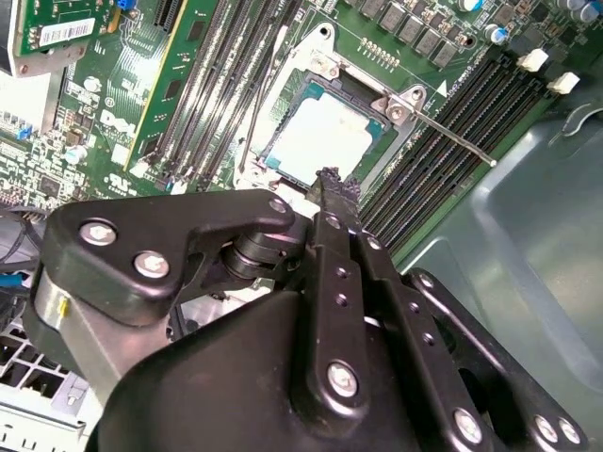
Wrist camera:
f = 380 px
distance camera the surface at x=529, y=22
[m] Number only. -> 0.171
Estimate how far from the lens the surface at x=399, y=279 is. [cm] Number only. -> 11.3
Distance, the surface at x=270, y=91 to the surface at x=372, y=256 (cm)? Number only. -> 11.5
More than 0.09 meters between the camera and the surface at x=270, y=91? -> Yes
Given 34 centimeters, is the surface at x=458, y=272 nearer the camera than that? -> Yes
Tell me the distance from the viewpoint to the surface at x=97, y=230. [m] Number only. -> 0.070
